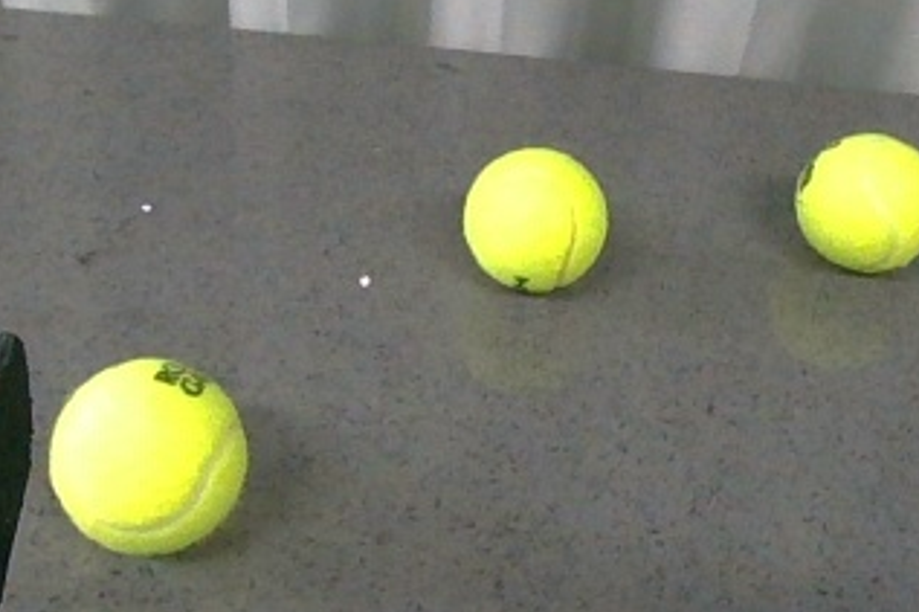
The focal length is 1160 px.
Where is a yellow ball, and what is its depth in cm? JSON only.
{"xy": [149, 453], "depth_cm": 37.3}
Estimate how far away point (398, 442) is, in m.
0.458
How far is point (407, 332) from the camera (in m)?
0.514
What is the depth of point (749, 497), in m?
0.444
